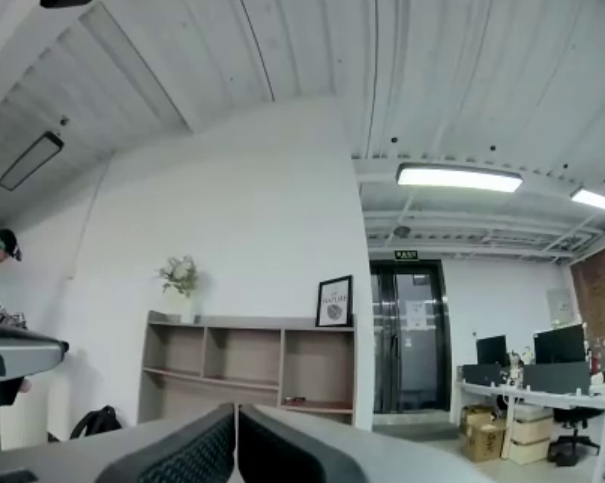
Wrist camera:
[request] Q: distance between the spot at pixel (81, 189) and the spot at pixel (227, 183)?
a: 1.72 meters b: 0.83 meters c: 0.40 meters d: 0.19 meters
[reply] a: 1.72 meters
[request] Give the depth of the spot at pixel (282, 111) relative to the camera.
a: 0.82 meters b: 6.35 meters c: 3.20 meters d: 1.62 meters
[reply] d: 1.62 meters
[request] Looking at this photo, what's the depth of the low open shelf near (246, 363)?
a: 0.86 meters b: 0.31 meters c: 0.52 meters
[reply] a: 0.86 meters
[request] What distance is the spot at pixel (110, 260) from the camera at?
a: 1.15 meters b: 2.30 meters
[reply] a: 1.15 meters
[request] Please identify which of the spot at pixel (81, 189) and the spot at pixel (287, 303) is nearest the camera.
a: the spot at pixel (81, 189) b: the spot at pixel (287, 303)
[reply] b: the spot at pixel (287, 303)
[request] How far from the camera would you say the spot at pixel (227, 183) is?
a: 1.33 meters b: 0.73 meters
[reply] a: 1.33 meters
